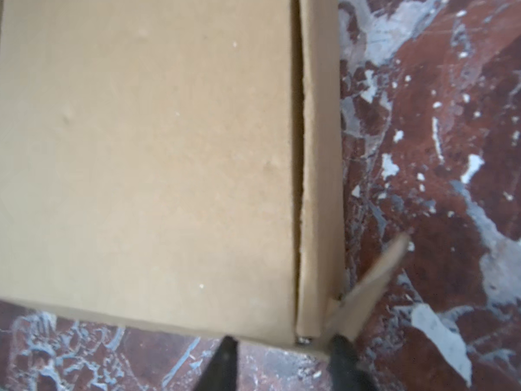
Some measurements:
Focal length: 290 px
### Quick one: lateral offset from the jaws to the cardboard box at x=162, y=194? Tell me briefly.
Close to 4.2 cm left.

### In the picture from the camera on the wrist, what's the up/down difference between the cardboard box at x=162, y=194 and the gripper's direction line? Tell me briefly.
Go 3.9 cm up.

### please estimate depth for the cardboard box at x=162, y=194
Tell me briefly.
Maybe 10.1 cm.

